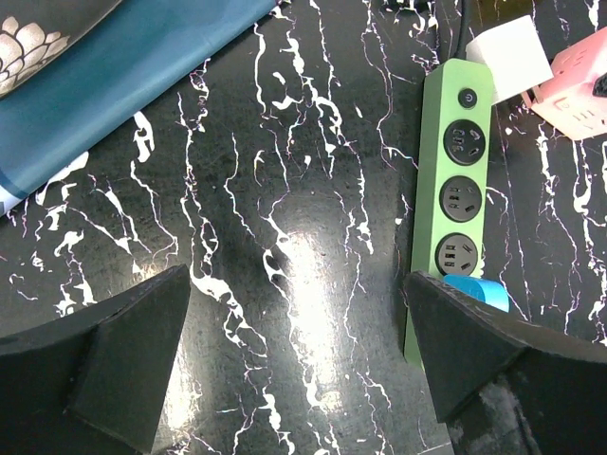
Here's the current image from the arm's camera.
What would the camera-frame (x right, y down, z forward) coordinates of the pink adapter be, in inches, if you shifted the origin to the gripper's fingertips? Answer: [8.8, -5.0, 6.1]
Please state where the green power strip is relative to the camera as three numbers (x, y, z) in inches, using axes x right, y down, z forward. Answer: [4.8, -4.4, 11.4]
